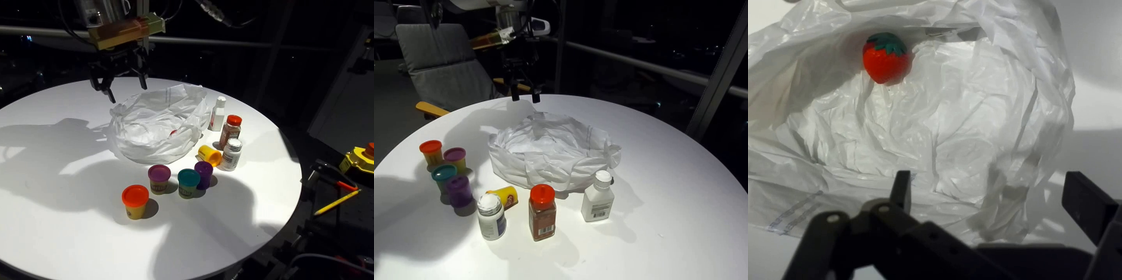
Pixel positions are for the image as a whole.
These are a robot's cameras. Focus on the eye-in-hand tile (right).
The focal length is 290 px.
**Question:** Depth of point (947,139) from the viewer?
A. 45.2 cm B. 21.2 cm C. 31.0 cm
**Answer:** C

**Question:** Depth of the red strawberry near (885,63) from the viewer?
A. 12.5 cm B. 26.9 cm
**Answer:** B

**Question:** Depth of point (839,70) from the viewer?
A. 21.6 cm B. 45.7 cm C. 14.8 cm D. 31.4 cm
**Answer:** D

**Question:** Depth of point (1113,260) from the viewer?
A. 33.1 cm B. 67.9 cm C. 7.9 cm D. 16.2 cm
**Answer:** C

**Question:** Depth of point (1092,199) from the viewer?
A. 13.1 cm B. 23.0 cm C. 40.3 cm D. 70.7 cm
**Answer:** A

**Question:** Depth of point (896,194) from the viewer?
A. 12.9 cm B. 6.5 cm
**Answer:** A

